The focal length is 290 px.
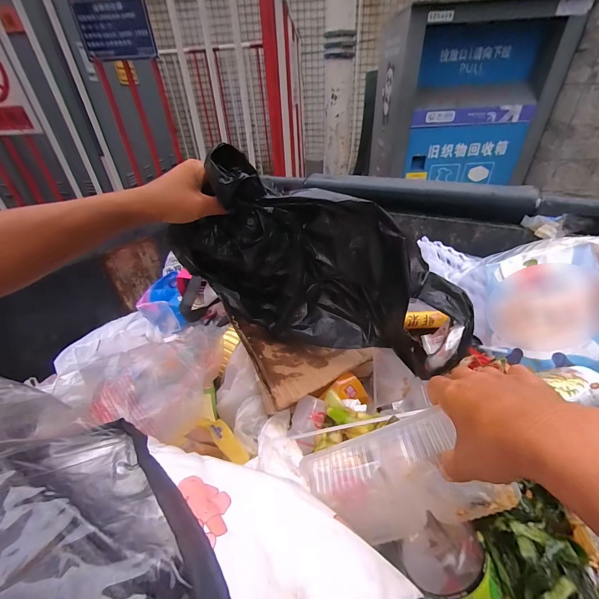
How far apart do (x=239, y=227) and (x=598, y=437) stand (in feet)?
1.099

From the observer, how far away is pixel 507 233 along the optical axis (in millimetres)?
553

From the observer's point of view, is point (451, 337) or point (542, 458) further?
point (451, 337)

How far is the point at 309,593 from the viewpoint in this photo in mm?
153

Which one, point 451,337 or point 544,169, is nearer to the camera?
point 451,337

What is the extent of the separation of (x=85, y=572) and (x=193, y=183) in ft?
1.038

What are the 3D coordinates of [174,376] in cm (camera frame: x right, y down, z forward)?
(-16.9, 10.3, 39.5)

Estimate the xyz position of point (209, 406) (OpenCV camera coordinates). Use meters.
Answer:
(-0.129, 0.153, 0.418)

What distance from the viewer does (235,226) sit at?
35.4cm

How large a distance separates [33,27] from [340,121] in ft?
5.684

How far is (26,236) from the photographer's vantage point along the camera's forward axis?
10.00 inches

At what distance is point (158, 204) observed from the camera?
0.301 m

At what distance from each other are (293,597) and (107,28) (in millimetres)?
1849

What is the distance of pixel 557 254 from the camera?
0.391 m

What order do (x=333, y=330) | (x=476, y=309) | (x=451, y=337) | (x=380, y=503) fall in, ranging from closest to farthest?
(x=380, y=503)
(x=451, y=337)
(x=333, y=330)
(x=476, y=309)

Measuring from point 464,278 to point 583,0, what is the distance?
235.7 centimetres

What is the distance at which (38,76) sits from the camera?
5.374ft

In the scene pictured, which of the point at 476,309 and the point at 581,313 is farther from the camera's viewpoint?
the point at 476,309

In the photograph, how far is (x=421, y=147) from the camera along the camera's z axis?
6.961ft

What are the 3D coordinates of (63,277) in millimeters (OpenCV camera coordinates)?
(-516, -47, 638)

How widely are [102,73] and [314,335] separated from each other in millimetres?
2496

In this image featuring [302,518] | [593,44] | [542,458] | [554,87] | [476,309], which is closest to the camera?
[542,458]

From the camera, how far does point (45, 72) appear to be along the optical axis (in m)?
1.621
